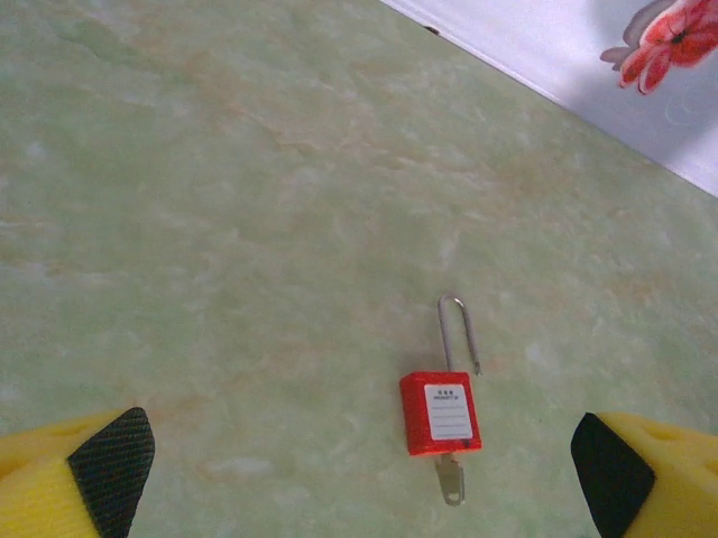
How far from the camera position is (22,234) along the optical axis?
22.4 cm

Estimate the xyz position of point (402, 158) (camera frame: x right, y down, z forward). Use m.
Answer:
(0.035, -0.089, 0.355)

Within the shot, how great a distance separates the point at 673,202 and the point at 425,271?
36.7 centimetres

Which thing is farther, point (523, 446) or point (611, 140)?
point (611, 140)

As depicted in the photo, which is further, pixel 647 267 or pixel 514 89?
pixel 514 89

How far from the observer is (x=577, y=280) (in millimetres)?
375

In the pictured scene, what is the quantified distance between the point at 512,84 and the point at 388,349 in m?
0.34

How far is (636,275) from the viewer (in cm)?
41.2

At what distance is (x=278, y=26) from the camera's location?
36.4 cm

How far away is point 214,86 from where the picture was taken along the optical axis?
31.2 cm

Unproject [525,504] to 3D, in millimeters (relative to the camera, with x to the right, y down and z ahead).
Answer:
(103, 146, 269)

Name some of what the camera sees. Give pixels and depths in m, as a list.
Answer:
- key (451, 481): 0.255 m
- green marbled table (226, 224): 0.271 m
- red padlock (440, 414): 0.250 m

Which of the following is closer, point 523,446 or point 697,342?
point 523,446

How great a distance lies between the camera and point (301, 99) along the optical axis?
34.0 centimetres

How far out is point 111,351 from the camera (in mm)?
218

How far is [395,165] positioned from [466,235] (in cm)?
7.9

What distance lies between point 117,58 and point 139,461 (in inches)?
11.57

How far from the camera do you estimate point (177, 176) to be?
0.27 meters
